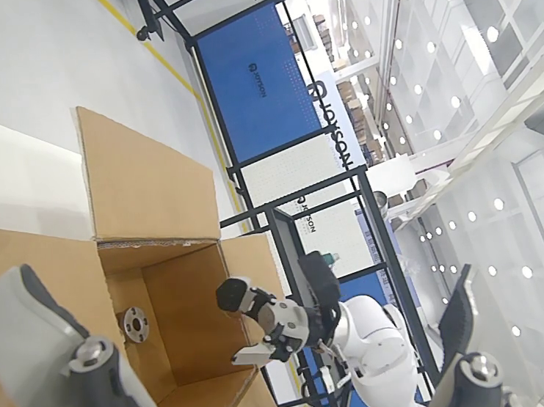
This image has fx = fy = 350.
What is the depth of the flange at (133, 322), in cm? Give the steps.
Physical size ~ 5.5 cm
Edge pixels: (129, 308), (141, 342)
Size in pixels = sqrt((141 - 129)**2 + (342 - 308)**2) = 36 px
Distance from the camera = focal length * physical size / size in pixels = 350 * 5.5 / 36 = 53.5 cm
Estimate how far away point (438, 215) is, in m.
6.102
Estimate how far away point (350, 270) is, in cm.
334.3
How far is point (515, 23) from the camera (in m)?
3.990
